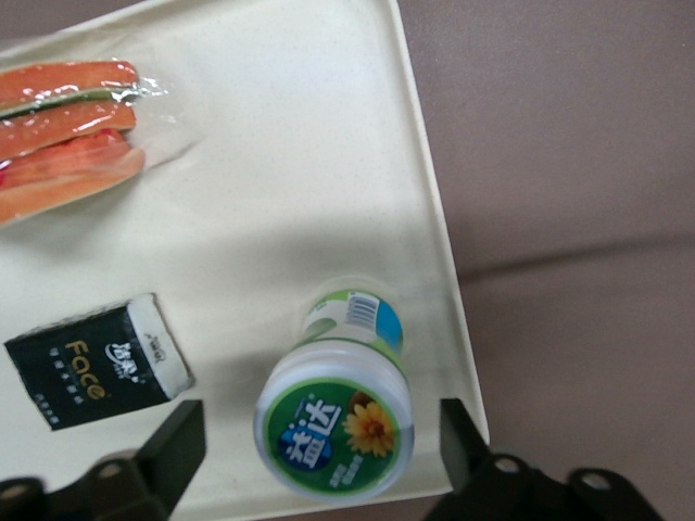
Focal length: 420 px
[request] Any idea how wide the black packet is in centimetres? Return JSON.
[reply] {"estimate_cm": 5.2}
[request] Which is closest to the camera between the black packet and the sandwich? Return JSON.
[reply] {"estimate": "sandwich"}
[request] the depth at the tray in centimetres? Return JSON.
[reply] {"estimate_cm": 20.3}
